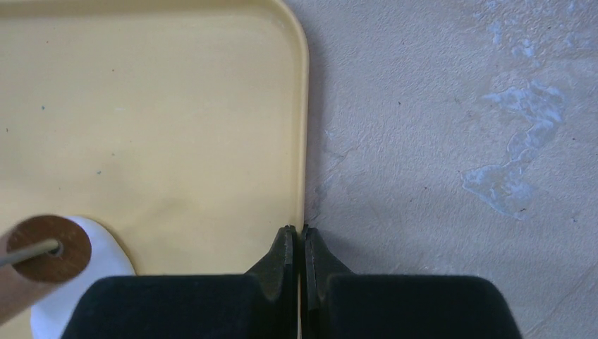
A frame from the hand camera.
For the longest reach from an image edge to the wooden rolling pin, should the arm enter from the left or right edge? right
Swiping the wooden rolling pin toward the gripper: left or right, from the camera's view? right
